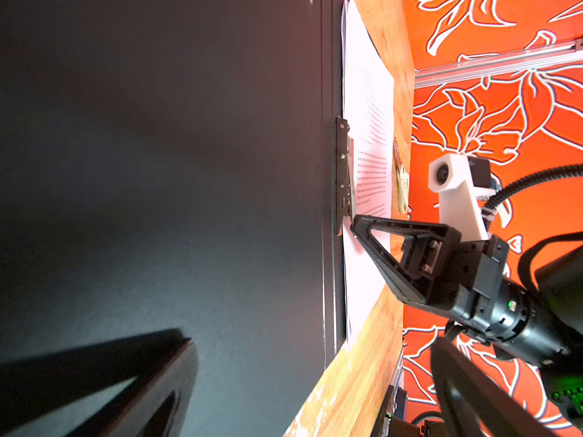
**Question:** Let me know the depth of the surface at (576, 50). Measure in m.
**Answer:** 0.528 m

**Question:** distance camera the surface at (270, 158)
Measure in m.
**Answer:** 0.130 m

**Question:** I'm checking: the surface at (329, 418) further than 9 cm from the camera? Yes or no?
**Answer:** yes

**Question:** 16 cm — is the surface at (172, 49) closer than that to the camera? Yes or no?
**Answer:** yes

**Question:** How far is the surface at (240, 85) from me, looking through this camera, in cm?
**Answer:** 11.0 cm

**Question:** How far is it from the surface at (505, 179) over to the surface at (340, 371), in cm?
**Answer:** 67.2 cm

